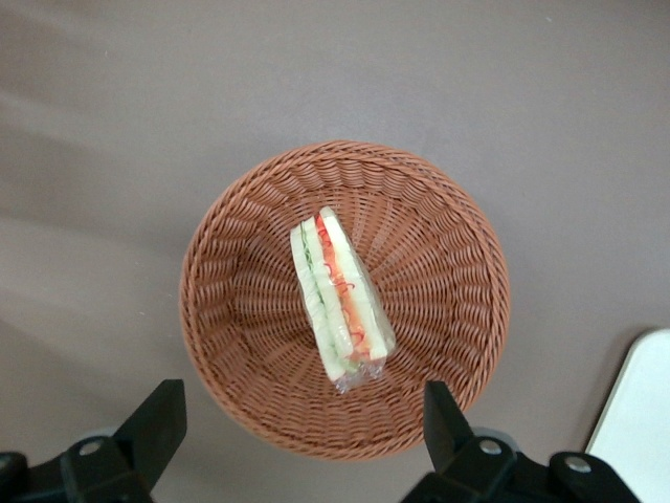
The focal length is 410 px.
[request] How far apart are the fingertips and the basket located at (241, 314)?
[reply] 26.0 centimeters.
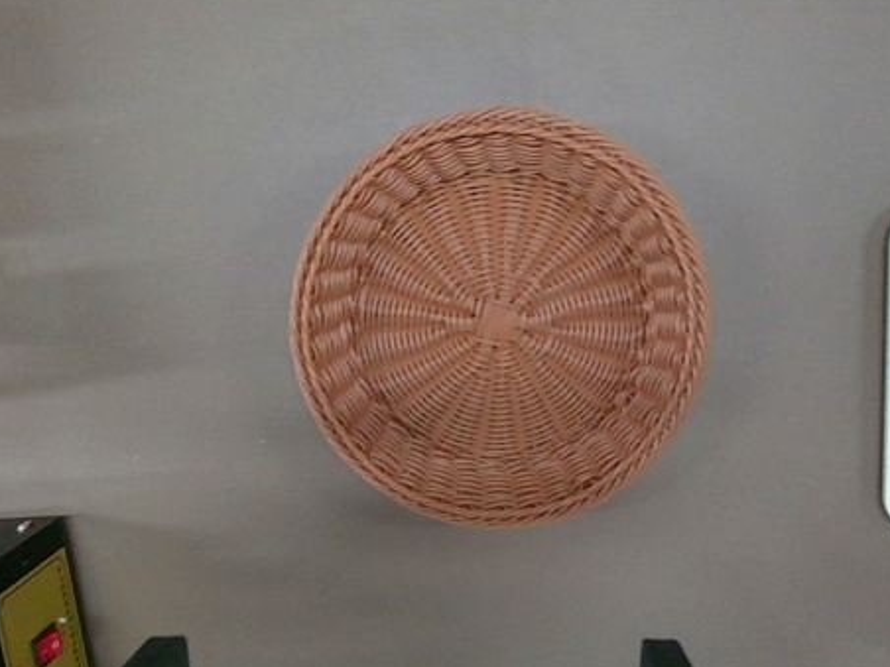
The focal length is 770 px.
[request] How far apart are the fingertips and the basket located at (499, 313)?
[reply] 42.9 centimeters.
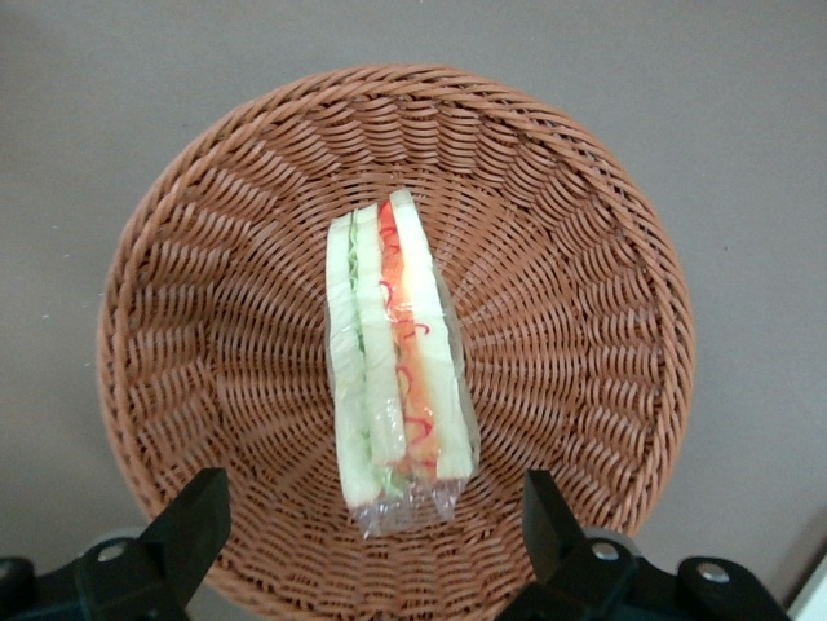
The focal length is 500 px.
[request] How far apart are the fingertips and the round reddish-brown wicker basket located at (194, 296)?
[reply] 16.9 centimeters.
